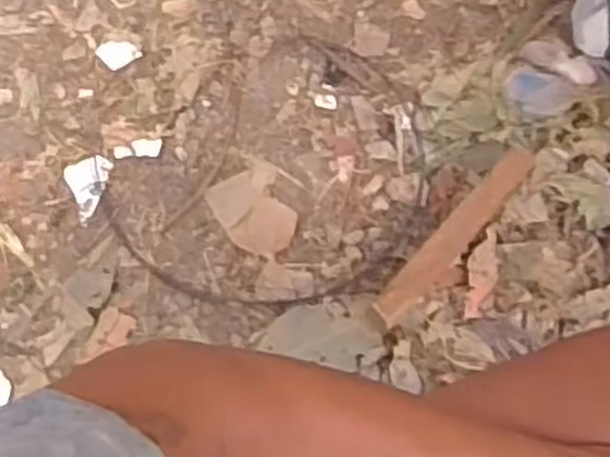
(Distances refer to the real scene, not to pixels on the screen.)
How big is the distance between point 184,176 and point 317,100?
204mm

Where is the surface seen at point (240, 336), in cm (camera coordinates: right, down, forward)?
(-7.4, 12.4, 92.6)

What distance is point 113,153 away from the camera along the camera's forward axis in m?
1.00

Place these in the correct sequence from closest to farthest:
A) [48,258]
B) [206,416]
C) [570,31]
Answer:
1. [206,416]
2. [48,258]
3. [570,31]

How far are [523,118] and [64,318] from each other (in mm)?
616

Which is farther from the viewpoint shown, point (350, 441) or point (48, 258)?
point (48, 258)

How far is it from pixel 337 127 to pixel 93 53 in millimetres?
332

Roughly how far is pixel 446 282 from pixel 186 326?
0.30 meters

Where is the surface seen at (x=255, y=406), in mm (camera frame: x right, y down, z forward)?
(-23, 81, 370)

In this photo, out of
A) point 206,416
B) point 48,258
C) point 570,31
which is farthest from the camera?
point 570,31

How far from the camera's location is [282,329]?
0.93m

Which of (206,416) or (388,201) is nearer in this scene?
(206,416)

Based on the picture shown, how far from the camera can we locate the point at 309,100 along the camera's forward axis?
1.06 meters

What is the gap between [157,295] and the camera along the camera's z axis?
0.93 meters

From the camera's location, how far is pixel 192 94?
1.03m

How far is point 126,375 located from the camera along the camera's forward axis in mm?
369

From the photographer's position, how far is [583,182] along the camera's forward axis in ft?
3.36

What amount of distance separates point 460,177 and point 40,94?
1.755 ft

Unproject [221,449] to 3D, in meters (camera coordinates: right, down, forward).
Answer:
(-0.037, 0.100, 0.363)

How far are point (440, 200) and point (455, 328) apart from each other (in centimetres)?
15.5

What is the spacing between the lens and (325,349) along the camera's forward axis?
93.0 centimetres

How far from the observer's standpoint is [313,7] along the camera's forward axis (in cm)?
112.2

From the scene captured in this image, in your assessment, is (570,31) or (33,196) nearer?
(33,196)
